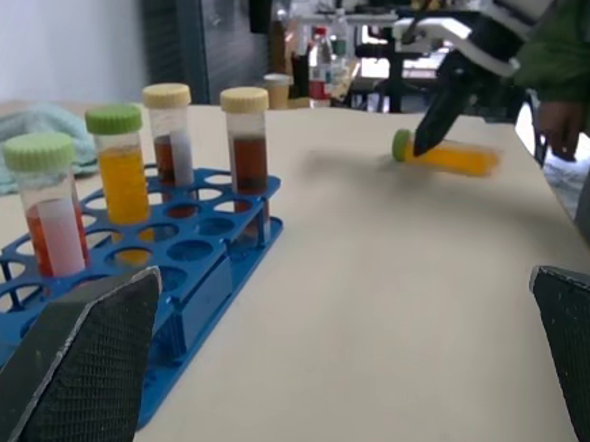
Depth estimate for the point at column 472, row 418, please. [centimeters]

around 25.2 centimeters

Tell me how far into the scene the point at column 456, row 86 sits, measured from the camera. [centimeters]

around 51.2 centimeters

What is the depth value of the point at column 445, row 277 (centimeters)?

around 37.3 centimeters

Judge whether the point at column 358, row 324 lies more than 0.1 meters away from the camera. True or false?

true

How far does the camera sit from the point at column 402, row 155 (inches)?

around 23.3 inches

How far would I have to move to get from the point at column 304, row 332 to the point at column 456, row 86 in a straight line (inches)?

around 12.3 inches

